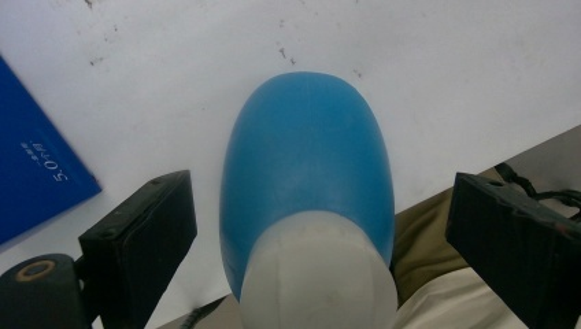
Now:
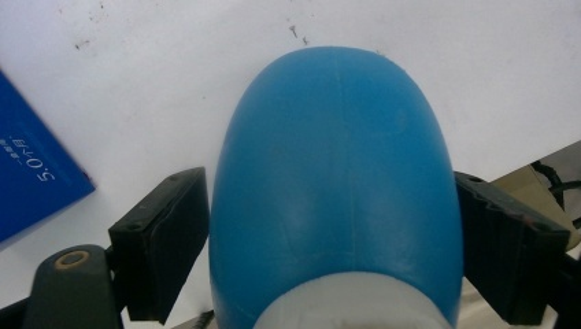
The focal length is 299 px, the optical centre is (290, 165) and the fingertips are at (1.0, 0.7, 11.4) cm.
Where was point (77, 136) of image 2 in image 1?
[87, 142]
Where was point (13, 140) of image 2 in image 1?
[33, 144]
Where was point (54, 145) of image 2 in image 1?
[66, 150]
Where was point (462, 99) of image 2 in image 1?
[428, 112]
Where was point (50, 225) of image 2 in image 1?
[56, 224]
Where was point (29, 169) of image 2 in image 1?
[46, 170]
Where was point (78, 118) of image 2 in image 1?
[89, 126]
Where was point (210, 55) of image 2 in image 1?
[210, 72]
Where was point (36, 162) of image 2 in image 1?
[52, 164]
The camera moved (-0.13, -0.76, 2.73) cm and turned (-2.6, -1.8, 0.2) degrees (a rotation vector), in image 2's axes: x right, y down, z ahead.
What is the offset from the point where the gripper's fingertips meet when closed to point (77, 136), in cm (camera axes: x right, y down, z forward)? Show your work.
Match in image 1: (87, 142)
Lens distortion: small
With the camera's turn undone = (87, 142) rotated by (2.6, 1.8, -0.2) degrees = (99, 130)
Shift in x = 99 - 77 = 22 px
Pixels from centre = 99 - 290 = -191 px
Depth = (focal length · move right - pixels from centre · move ahead) / shift = (299 · (-0.13) - (-191) · 2.73) / 22 = (-38.87 - (-521.43)) / 22 = 482.56 / 22 = 21.9 cm
Right of the camera ≈ -15.8 cm
Down from the camera ≈ -2.1 cm
From the fingertips = (right, down, depth) - fingertips = (-15.8, -2.1, 21.9) - (1.0, 0.7, 11.4) = (-16.8, -2.8, 10.5) cm
Would the fingertips close on that exact spot? no
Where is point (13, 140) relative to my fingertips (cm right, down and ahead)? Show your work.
Match in image 1: (33, 144)
Lens distortion: small
With the camera's turn undone = (33, 144) rotated by (2.6, 1.8, -0.2) degrees = (48, 132)
Shift in x = 48 - 13 = 35 px
Pixels from centre = 48 - 290 = -242 px
Depth = (focal length · move right - pixels from centre · move ahead) / shift = (299 · (-0.13) - (-242) · 2.73) / 35 = (-38.87 - (-660.66)) / 35 = 621.79 / 35 = 17.8 cm
Right of the camera ≈ -16.7 cm
Down from the camera ≈ -1.5 cm
From the fingertips = (right, down, depth) - fingertips = (-16.7, -1.5, 17.8) - (1.0, 0.7, 11.4) = (-17.7, -2.2, 6.4) cm
Would the fingertips close on that exact spot? no
